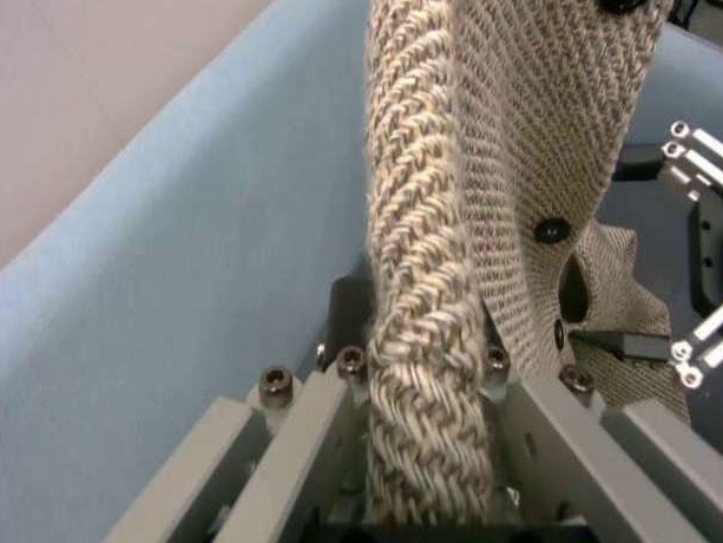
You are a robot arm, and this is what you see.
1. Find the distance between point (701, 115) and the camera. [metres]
0.589 meters.
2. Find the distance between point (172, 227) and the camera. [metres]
0.489 meters.
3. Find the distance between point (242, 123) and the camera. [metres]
0.559 meters.
